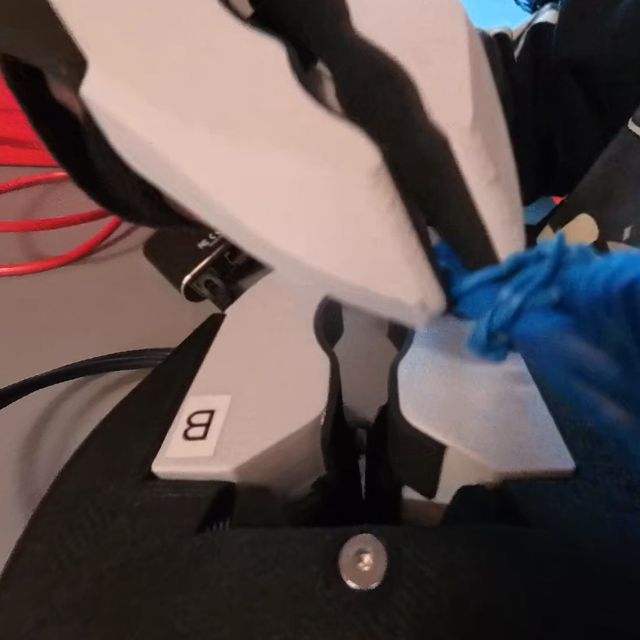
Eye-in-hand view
Operator: farther from camera: the worktop at (7, 327) than point (83, 613)? True or false?
Robot: true
Operator: Report the point-to-point distance between the worktop at (7, 327) and the switch at (211, 268). [mm]
Robot: 111
Operator: From this vantage point, how far off is the switch at (211, 268)? [mm]
Robot: 243
Operator: Let me know the depth of point (551, 52). [mm]
Robot: 244
Operator: How far off is point (313, 437) from whoever took this picture? [mm]
Robot: 72
